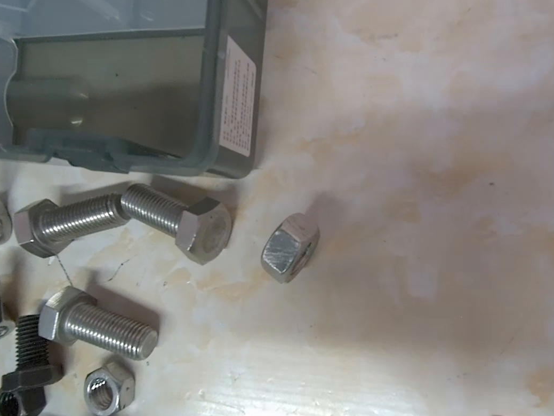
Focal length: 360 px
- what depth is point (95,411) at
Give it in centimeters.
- I'd estimate 18.1 cm.
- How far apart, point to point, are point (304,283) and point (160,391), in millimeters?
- The distance is about 91 mm.
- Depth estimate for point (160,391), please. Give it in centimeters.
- It's about 18.0 cm away.
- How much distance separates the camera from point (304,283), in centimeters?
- That's 15.8 cm.
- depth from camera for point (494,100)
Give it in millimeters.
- Estimated at 137 mm.
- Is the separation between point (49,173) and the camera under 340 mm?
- yes
